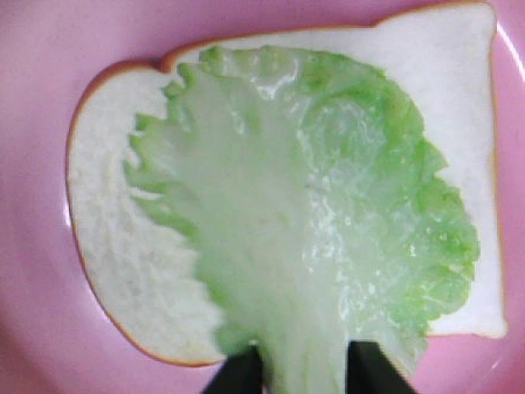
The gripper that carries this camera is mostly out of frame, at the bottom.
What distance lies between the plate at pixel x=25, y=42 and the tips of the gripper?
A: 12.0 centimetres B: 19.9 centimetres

A: 12.0 centimetres

